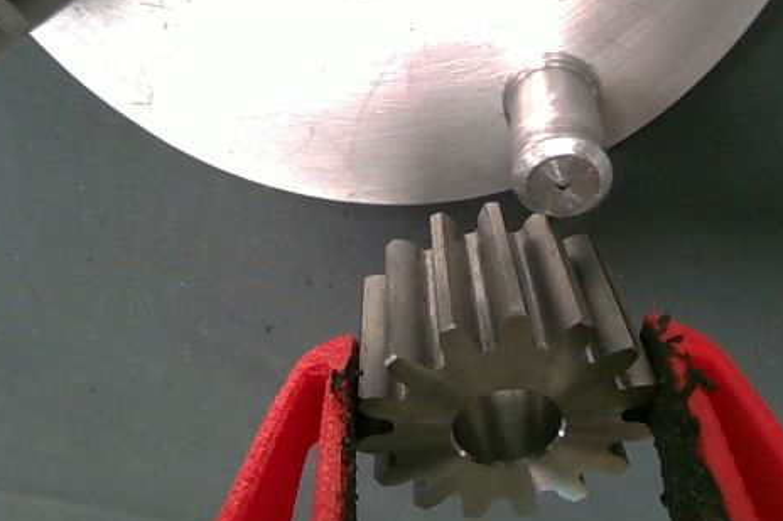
Prompt: In the photo, does the round silver plate at 405,107 lie right or left of the bare steel pin?
A. right
B. left
Response: B. left

Prompt: The bare steel pin won't move. To reach it, does the smaller gear go up or down in the image?
A. up
B. down
Response: A. up

Prompt: I need to know whether the bare steel pin is narrow enough for fingers that open to 0.03 m. Is it?
A. No
B. Yes
Response: B. Yes

Prompt: Image-space vertical direction needed to move the round silver plate at 405,107 onto the smaller gear: up or down?
A. up
B. down
Response: B. down

